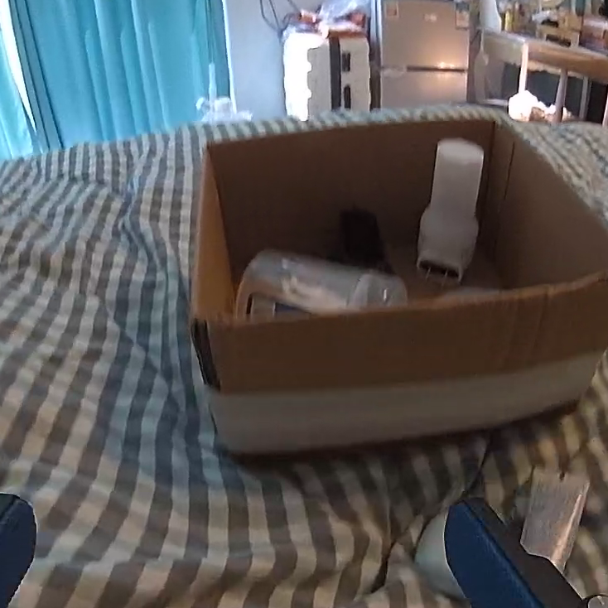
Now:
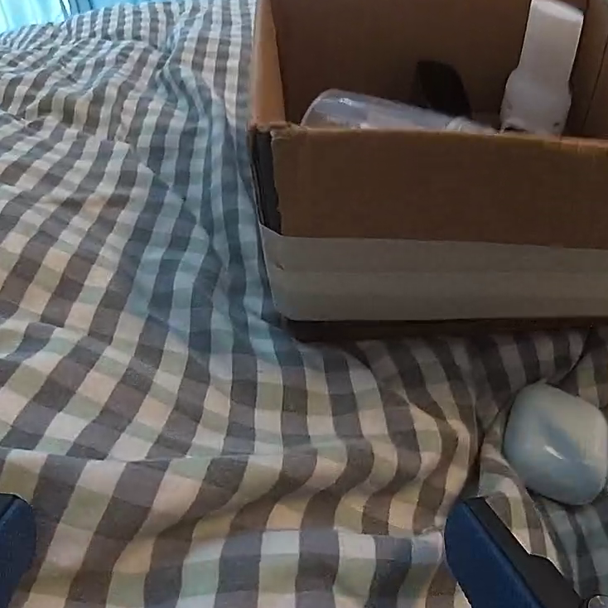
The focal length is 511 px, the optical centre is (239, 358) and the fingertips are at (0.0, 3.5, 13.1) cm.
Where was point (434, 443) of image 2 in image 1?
[347, 545]
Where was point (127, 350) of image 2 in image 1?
[109, 484]
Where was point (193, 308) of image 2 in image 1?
[157, 448]
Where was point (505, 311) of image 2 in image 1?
[415, 430]
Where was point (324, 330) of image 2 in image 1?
[262, 460]
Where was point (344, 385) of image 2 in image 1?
[277, 503]
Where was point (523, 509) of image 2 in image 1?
[419, 593]
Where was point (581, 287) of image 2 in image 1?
[480, 403]
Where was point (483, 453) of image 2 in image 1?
[393, 549]
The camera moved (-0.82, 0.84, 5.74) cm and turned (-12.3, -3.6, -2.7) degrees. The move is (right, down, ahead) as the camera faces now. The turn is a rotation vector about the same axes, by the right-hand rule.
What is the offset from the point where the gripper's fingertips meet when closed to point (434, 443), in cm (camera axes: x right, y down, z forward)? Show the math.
Match in image 1: (347, 545)
Lens distortion: large, but it has little effect on this depth
Corrected for the turn = (347, 545) rotated by (12.3, 3.6, 2.7) degrees = (368, 435)
Parallax in x = 368 - 434 = -66 px
Pixels from centre = 368 - 239 = 129 px
Depth = (focal length * move right - pixels from centre * move ahead) / parallax = (511 * (-0.82) - 129 * 5.74) / (-66) = (-419.02 - 740.46) / (-66) = -1159.48 / (-66) = 17.6 cm
Right of the camera ~ 7.2 cm
Down from the camera ~ 3.1 cm
From the fingertips = (right, down, depth) - fingertips = (7.2, 3.1, 17.6) - (0.0, 3.5, 13.1) = (7.2, -0.4, 4.5) cm
Between the fingers? no
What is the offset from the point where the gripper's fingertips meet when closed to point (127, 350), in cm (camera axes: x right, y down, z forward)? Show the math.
Match in image 1: (109, 484)
Lens distortion: too large to triangulate
Depth by eye ~ 17.8 cm
Right of the camera = (x - centre x) * depth / focal length = (127 - 239) * 17.8 / 511 = -3.9 cm
Down from the camera = (y - centre y) * depth / focal length = (350 - 358) * 17.8 / 511 = -0.3 cm
From the fingertips = (right, down, depth) - fingertips = (-3.9, -0.3, 17.8) - (0.0, 3.5, 13.1) = (-3.9, -3.8, 4.7) cm
Between the fingers? no
